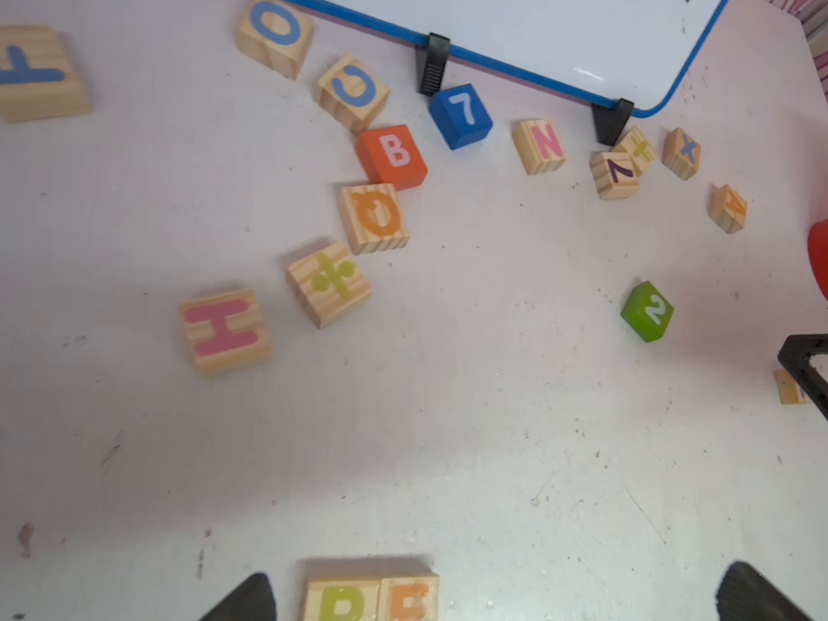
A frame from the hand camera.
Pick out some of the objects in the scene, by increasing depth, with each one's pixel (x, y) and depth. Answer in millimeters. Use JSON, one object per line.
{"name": "wooden letter block", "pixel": [223, 332], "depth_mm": 181}
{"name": "wooden letter block", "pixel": [329, 285], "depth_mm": 206}
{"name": "wooden letter block", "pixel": [372, 215], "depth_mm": 223}
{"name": "wooden letter block", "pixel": [348, 91], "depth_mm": 233}
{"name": "wooden letter block", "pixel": [391, 156], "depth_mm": 235}
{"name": "black clip", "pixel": [433, 59], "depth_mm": 255}
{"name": "blue number block", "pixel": [460, 116], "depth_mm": 264}
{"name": "wooden letter block", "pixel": [537, 143], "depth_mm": 290}
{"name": "green number block", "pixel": [646, 311], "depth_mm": 301}
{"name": "wooden letter block", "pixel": [614, 175], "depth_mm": 317}
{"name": "wooden letter block", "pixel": [634, 143], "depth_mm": 338}
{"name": "wooden letter block", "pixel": [682, 154], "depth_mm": 366}
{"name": "wooden letter block", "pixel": [728, 209], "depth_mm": 379}

